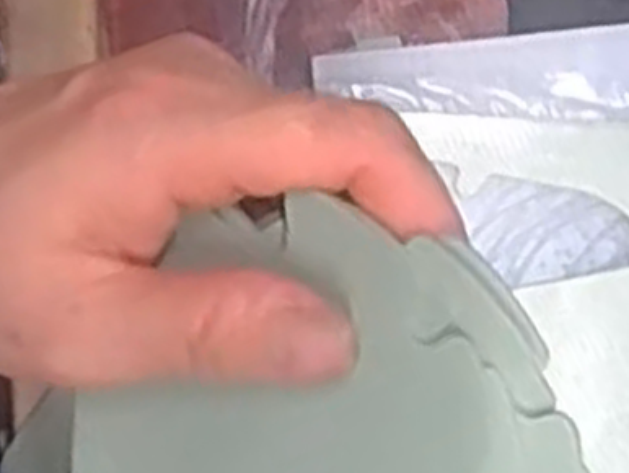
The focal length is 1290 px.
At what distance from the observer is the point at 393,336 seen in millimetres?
239

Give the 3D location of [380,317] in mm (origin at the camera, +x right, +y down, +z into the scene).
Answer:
(12, 15, 239)

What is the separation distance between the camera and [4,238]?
0.790ft

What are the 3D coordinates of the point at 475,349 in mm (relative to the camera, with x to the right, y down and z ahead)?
(29, 20, 235)

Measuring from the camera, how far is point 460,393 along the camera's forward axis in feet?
0.783

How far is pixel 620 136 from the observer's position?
379mm

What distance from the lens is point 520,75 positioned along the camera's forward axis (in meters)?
0.380

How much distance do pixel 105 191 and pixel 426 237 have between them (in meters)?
0.058

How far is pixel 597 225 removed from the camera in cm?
38.1

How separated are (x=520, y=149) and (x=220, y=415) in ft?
0.511

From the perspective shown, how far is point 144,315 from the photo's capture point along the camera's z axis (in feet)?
0.774

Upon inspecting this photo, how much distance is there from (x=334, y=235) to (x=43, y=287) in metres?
0.053

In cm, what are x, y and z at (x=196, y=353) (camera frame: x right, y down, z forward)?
(-2.1, 2.0, 23.5)

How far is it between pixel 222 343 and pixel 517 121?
0.174 metres

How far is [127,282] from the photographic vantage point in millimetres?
240

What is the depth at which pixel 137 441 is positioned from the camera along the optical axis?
0.268 m
